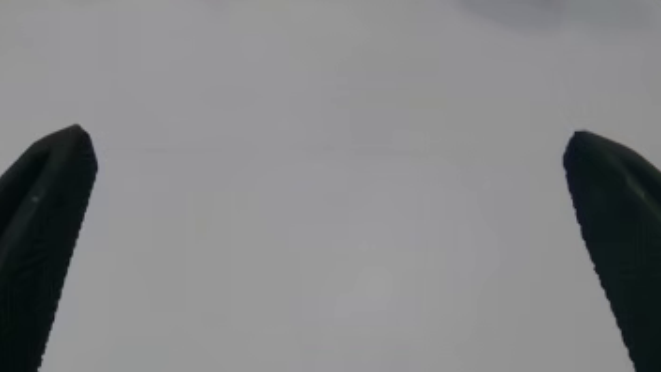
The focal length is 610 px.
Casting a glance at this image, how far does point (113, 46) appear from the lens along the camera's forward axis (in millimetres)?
395

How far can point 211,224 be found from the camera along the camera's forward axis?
11.51 inches

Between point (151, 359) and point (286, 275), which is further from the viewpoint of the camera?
point (286, 275)

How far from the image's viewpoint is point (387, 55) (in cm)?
41.0

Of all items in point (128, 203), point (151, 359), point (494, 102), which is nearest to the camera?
point (151, 359)

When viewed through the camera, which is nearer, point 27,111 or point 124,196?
point 124,196

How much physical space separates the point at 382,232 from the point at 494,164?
84 mm

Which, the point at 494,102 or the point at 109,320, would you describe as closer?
the point at 109,320

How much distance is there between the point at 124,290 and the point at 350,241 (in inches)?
4.15

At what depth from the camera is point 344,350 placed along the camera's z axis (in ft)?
0.82

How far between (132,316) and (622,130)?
0.29 m

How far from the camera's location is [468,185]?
12.83 inches

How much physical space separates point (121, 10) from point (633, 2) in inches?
15.29

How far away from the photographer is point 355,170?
0.33m

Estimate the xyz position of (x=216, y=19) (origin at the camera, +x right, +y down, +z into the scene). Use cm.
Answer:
(-8.1, -11.8, 42.7)

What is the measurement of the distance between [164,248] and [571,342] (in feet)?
0.60

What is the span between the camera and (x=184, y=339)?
249mm

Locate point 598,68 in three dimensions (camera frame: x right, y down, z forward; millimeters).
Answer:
(176, -78, 415)

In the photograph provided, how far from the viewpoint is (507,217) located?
312mm

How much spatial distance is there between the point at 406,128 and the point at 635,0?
25.7 centimetres

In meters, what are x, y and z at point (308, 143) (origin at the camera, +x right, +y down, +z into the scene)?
(-0.013, -0.024, 0.340)

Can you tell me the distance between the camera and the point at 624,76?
1.342 ft

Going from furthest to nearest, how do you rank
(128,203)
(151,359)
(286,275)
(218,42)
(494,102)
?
(218,42) > (494,102) > (128,203) > (286,275) > (151,359)
